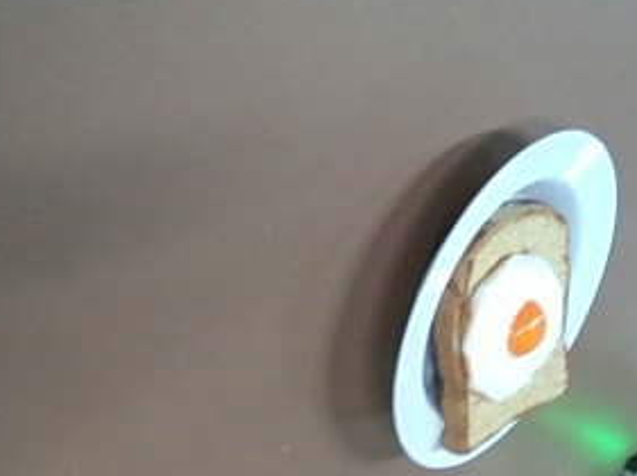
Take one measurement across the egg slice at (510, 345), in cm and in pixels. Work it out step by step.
Actual span ≈ 9.1 cm
Edges: (499, 400), (529, 254)
Span in pixels = sqrt((529 - 499)^2 + (400 - 254)^2) = 149 px
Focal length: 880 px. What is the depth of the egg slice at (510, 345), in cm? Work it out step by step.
Depth = focal length * actual span / span in pixels = 880 * 9.1 / 149 = 53.7 cm
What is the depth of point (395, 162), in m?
0.45
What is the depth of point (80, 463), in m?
0.38
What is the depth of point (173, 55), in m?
0.33
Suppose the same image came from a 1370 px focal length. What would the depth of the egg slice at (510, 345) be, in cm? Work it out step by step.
Depth = focal length * actual span / span in pixels = 1370 * 9.1 / 149 = 83.7 cm
